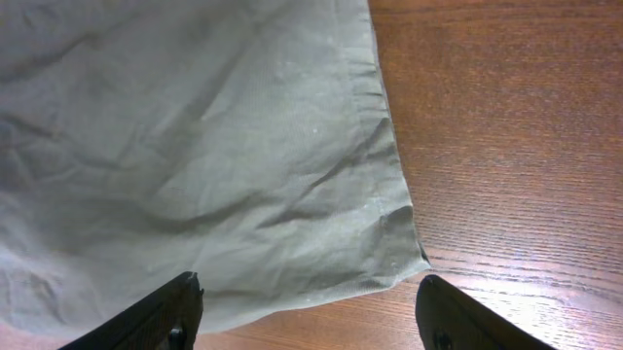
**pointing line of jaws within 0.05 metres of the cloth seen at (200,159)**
no

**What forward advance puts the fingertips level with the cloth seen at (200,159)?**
0.149 metres

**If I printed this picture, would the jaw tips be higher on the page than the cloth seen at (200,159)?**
no

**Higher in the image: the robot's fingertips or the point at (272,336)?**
the robot's fingertips

